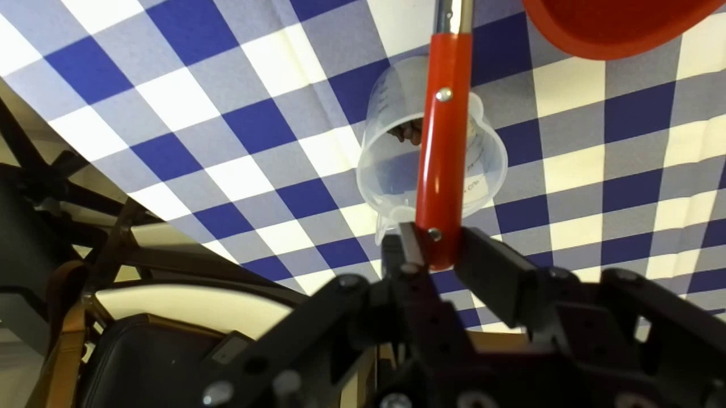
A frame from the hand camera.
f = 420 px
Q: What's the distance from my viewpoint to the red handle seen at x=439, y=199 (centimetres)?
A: The red handle seen at x=439, y=199 sits 15.7 cm from the camera.
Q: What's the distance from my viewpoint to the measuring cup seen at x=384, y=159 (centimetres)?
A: The measuring cup seen at x=384, y=159 sits 34.0 cm from the camera.
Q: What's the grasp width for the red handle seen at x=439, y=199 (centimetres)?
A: Width-wise, the red handle seen at x=439, y=199 comes in at 1.6 cm.
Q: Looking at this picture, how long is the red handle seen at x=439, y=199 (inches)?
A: End to end, the red handle seen at x=439, y=199 spans about 3.5 in.
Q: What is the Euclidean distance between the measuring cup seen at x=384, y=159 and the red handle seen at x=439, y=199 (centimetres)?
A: Taking depth into account, the measuring cup seen at x=384, y=159 and the red handle seen at x=439, y=199 are 18.7 cm apart.
